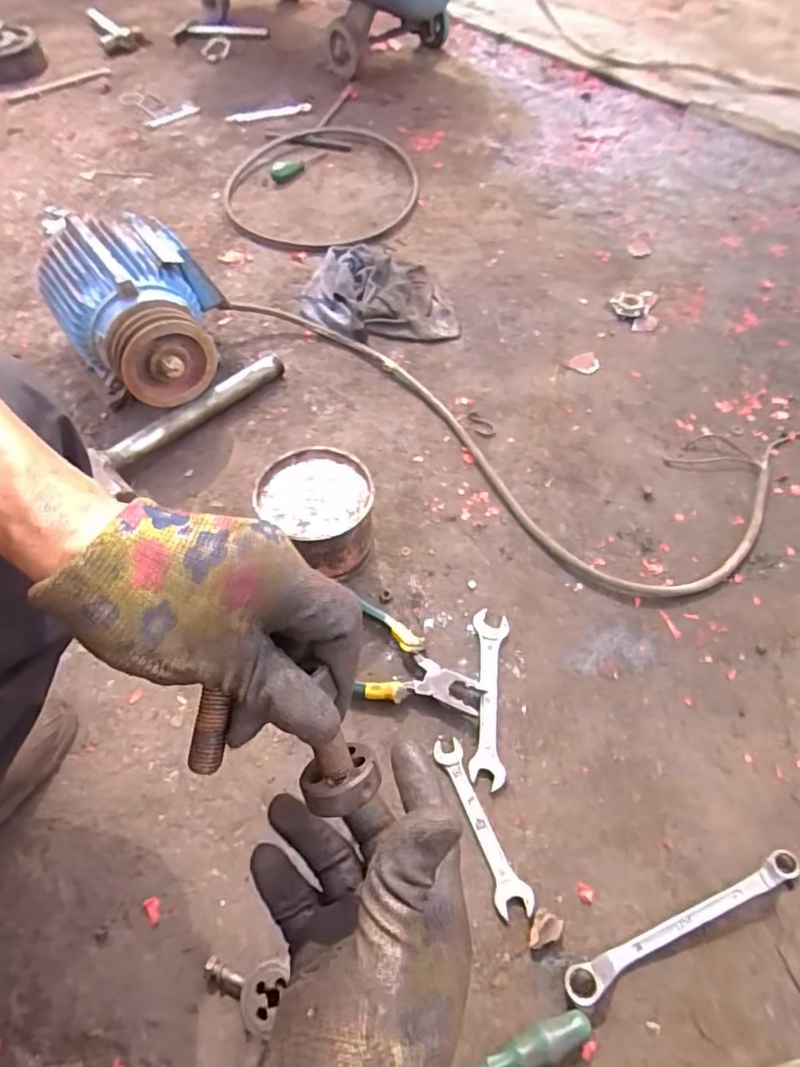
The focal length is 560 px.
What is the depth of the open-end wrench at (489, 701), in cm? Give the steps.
Edges: (500, 619), (496, 792)
Physical size across the line of sight ≈ 17.6 cm
Size in pixels = √((500 − 496)² + (792 − 619)²) = 173 px
Distance = focal length × physical size ÷ size in pixels = 560 × 17.6 ÷ 173 = 57.0 cm
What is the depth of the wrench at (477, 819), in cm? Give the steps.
Edges: (454, 737), (528, 918)
Physical size across the line of sight ≈ 17.8 cm
Size in pixels = √((528 − 454)² + (918 − 737)²) = 196 px
Distance = focal length × physical size ÷ size in pixels = 560 × 17.8 ÷ 196 = 50.9 cm
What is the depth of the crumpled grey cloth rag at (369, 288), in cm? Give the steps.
Edges: (314, 271), (460, 335)
Physical size across the line of sight ≈ 25.8 cm
Size in pixels = √((460 − 314)² + (335 − 271)²) = 159 px
Distance = focal length × physical size ÷ size in pixels = 560 × 25.8 ÷ 159 = 90.9 cm
